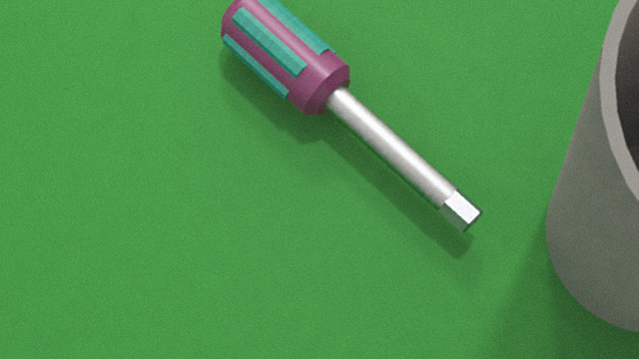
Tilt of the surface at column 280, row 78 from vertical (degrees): 37
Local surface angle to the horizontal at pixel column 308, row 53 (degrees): 9
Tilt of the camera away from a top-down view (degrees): 17
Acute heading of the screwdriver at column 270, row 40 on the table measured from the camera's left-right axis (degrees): 44
